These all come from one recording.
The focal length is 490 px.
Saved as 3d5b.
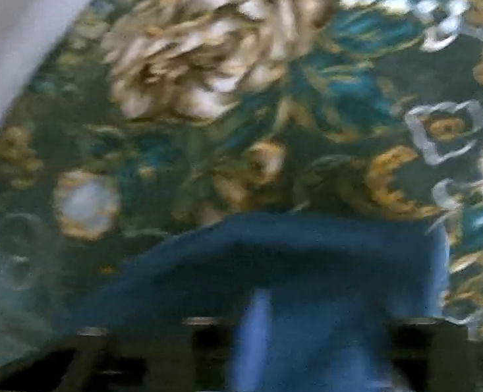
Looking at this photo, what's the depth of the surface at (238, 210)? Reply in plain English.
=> 39.7 cm from the camera.
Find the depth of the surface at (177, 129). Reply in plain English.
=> I'd say 44.2 cm.
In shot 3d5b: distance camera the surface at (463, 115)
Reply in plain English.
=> 34.2 cm or so.
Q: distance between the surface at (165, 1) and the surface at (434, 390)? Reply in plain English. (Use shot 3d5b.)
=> Approximately 50.3 cm.
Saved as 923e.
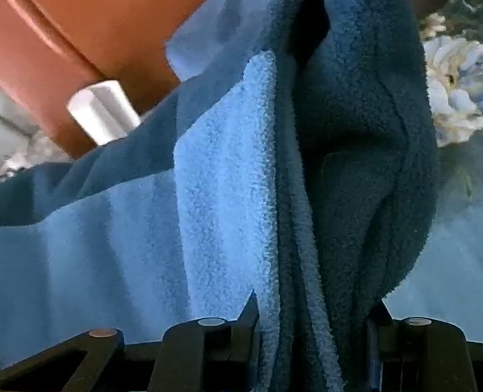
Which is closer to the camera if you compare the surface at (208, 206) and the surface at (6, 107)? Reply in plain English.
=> The surface at (208, 206) is the nearer one.
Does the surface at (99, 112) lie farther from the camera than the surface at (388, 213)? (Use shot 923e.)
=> yes
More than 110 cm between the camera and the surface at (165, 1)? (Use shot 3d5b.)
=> no
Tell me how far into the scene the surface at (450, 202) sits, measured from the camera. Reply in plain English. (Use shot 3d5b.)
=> I'd estimate 33.1 cm.
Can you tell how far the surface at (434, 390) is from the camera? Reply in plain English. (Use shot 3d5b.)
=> Depth: 7.0 cm.
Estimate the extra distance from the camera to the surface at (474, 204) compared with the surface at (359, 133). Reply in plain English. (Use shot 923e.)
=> Something like 42.2 cm.
